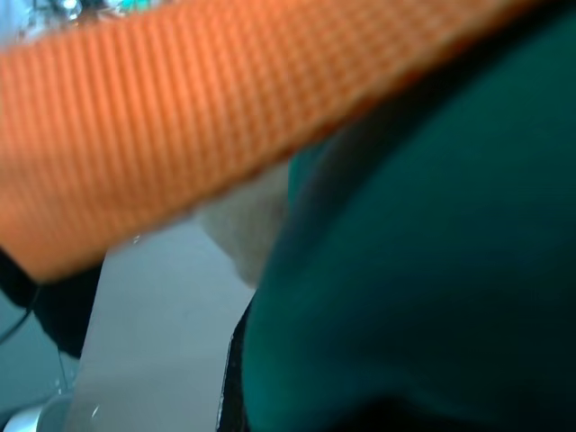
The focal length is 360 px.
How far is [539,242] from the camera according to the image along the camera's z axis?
0.166 feet

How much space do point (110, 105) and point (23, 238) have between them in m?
0.028

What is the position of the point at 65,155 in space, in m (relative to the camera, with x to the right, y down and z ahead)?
(-0.033, -0.009, 0.054)

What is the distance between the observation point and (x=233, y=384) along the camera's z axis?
6.8 centimetres

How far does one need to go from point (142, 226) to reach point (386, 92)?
46 mm

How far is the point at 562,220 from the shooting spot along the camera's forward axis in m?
0.049

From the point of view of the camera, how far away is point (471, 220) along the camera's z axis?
52 mm

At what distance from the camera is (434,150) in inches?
2.00

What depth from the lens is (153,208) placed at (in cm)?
6.0

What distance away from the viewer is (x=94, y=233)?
6.0cm

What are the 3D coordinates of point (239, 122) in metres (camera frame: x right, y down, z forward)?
(-0.007, -0.015, 0.057)

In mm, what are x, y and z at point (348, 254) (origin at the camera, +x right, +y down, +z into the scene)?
(11, 6, 59)

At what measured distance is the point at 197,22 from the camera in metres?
0.056

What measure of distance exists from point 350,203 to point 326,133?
1.2cm

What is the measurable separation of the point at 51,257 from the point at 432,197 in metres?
0.064

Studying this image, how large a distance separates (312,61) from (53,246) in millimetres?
53

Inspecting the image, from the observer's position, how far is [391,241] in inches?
2.20

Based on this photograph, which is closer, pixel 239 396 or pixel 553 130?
pixel 553 130

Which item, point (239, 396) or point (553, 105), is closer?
point (553, 105)
